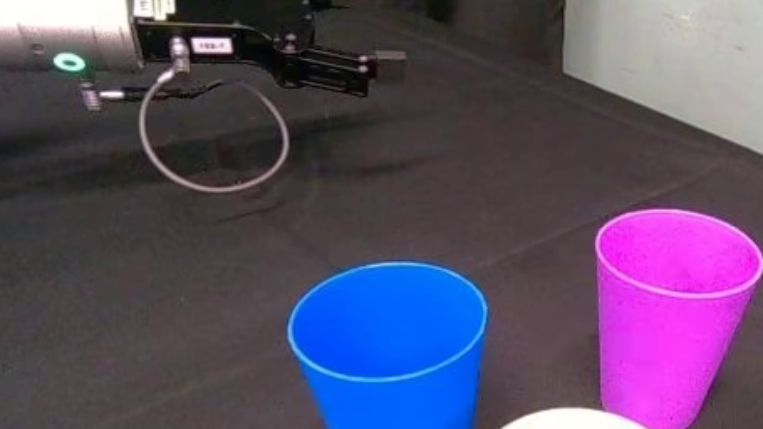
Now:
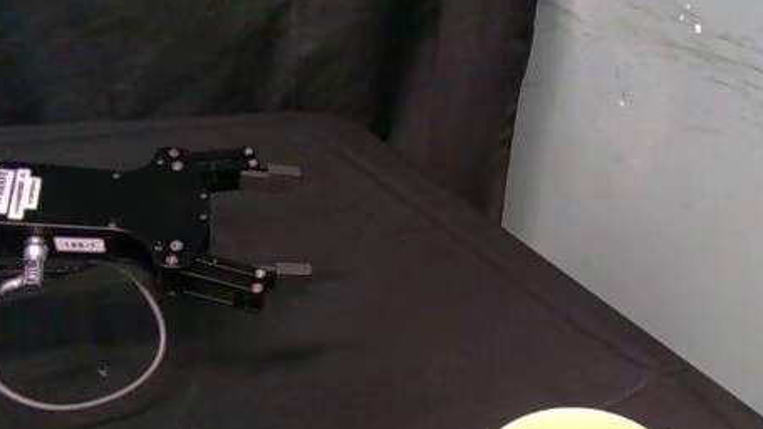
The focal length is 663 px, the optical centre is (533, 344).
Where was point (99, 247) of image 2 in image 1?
[227, 47]
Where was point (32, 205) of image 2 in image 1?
[171, 10]
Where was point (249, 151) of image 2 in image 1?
out of view
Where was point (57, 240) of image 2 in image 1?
[194, 41]
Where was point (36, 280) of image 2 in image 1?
[185, 68]
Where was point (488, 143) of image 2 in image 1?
[539, 17]
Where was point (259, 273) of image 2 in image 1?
[362, 59]
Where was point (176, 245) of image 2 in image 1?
[291, 37]
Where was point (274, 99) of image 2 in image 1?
out of view
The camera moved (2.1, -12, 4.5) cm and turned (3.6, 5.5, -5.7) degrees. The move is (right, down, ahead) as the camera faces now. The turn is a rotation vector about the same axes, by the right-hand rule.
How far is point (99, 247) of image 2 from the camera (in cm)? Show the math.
In image 1: (227, 47)
Lens distortion: small
With the camera's turn undone = (227, 47) rotated by (-3.6, -5.5, 5.7) degrees = (186, 51)
Parallax in y = 51 - 247 = -196 px
Pixels from centre = 51 - 344 = -293 px
Depth = (focal length * move down - pixels from centre * move ahead) / parallax = (663 * (-12) - (-293) * 4.5) / (-196) = (-7956 - (-1318.5)) / (-196) = -6637.5 / (-196) = 33.9 cm
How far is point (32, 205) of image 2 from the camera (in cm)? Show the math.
In image 1: (171, 10)
Lens distortion: small
With the camera's turn undone = (171, 10) rotated by (-3.6, -5.5, 5.7) degrees = (132, 6)
Parallax in y = 6 - 205 = -199 px
Pixels from centre = 6 - 344 = -338 px
Depth = (focal length * move down - pixels from centre * move ahead) / parallax = (663 * (-12) - (-338) * 4.5) / (-199) = (-7956 - (-1521)) / (-199) = -6435 / (-199) = 32.3 cm
